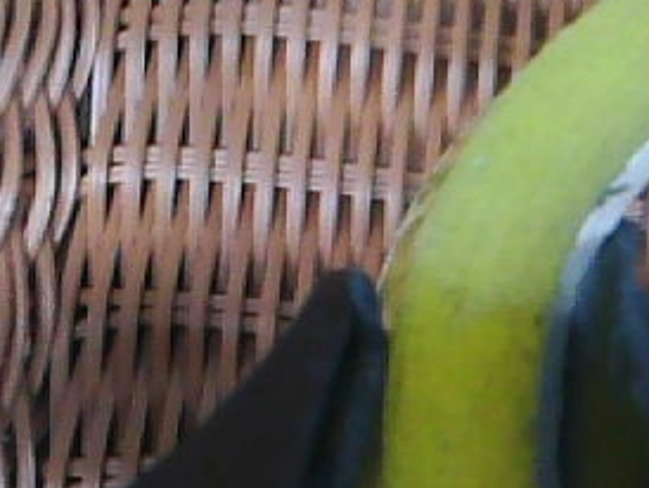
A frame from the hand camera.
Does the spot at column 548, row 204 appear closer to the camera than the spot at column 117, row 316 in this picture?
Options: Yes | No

Yes

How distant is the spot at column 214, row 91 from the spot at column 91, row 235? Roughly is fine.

3 centimetres

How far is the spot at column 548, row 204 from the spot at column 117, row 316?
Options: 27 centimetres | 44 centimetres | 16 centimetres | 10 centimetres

10 centimetres

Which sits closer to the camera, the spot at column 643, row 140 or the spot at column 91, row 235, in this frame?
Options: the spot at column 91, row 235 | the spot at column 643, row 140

the spot at column 643, row 140

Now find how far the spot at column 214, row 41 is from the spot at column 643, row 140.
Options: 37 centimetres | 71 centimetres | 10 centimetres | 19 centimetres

10 centimetres

